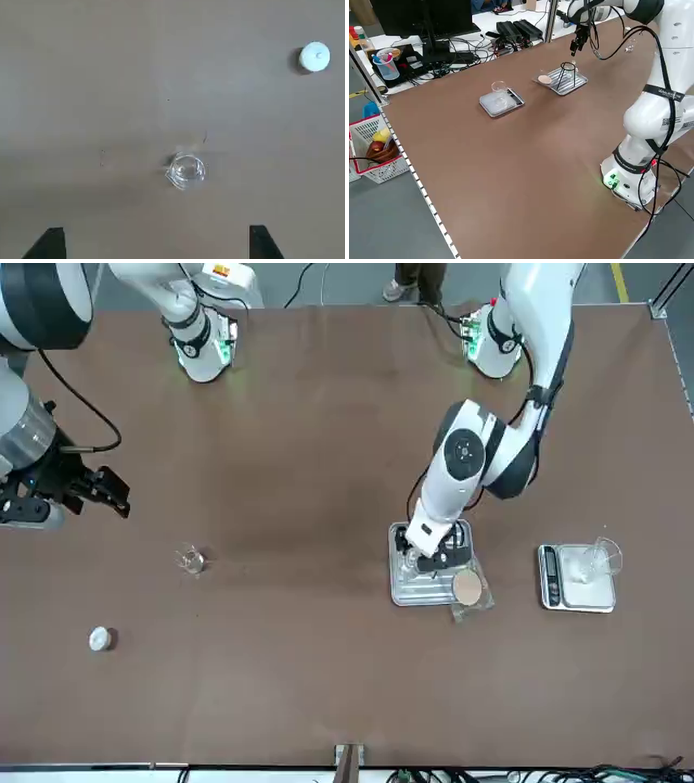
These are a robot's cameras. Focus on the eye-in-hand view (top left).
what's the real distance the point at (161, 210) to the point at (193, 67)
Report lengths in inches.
About 10.9 inches.
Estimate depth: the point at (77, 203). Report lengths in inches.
It's 23.5 inches away.
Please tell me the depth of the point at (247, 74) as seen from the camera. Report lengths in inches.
I'd say 22.6 inches.
